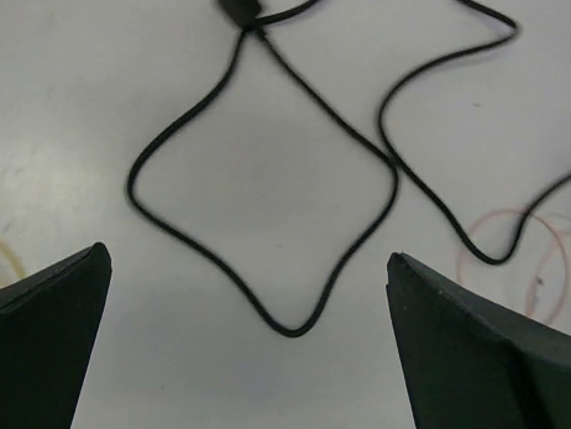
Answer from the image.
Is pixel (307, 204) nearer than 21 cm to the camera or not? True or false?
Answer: false
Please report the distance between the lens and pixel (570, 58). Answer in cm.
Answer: 54.2 cm
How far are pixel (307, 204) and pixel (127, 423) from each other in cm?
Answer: 22.2 cm
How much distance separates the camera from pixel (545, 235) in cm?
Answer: 51.3 cm
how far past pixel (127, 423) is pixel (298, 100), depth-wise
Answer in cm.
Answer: 6.3 cm
